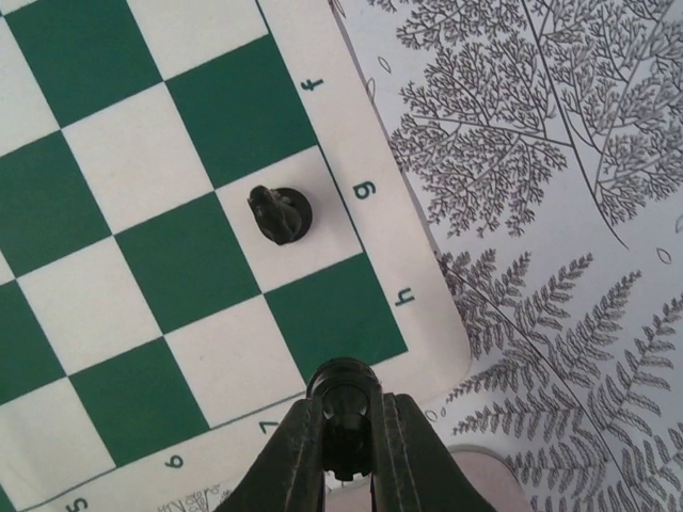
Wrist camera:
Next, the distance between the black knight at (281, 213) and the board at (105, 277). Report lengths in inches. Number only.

2.8

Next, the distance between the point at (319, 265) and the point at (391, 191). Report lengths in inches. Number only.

1.3

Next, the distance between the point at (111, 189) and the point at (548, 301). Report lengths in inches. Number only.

5.9

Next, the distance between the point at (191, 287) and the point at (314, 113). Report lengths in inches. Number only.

2.7

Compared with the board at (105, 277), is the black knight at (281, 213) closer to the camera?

Yes.

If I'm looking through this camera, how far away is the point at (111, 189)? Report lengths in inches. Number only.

5.9

